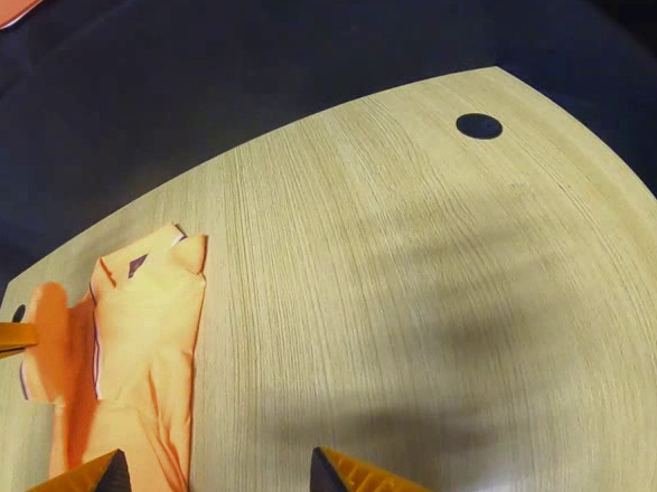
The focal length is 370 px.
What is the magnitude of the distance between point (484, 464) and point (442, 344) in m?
0.101

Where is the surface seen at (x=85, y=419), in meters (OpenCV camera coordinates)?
(-0.254, 0.212, 0.277)

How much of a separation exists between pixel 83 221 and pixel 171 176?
0.208 m

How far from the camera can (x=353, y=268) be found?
0.312m

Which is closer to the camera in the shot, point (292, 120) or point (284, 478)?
point (284, 478)

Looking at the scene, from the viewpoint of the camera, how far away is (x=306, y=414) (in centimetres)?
23.9

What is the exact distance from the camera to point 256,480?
0.691ft

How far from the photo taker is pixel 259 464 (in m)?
0.219

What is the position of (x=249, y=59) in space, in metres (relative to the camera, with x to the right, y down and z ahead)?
(-0.071, -0.259, 0.377)

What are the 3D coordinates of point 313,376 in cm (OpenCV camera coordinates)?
(-0.7, 11.2, 25.9)

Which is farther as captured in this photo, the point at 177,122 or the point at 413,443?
the point at 177,122

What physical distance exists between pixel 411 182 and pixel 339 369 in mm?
214

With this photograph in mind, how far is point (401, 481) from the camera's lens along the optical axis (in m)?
0.103

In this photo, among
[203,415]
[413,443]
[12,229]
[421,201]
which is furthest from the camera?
[12,229]

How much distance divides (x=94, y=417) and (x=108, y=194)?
0.407 metres

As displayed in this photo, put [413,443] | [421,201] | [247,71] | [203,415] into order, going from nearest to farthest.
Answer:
[413,443] → [203,415] → [421,201] → [247,71]

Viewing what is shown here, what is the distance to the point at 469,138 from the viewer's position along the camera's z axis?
0.365 meters

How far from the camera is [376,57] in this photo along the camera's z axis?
0.411 m

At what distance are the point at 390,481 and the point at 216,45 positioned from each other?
1.489 ft

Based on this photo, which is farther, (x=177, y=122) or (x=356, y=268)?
(x=177, y=122)

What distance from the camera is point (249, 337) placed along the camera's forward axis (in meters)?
0.300

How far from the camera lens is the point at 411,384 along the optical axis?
23.3 centimetres

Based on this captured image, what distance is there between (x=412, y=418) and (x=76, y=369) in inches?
14.82
